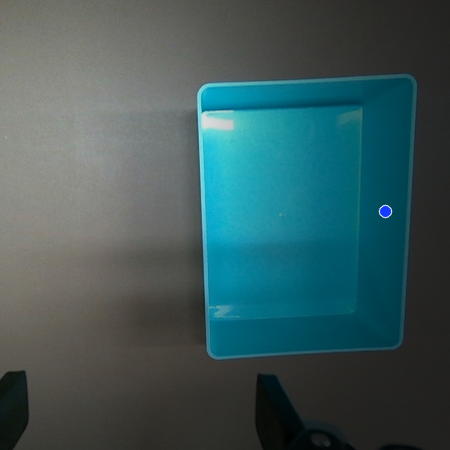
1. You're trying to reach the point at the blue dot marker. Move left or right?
right
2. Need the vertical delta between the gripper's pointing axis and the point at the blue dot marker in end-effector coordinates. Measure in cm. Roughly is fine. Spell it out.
six centimetres up
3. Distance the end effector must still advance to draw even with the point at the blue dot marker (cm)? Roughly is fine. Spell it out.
thirty-three centimetres
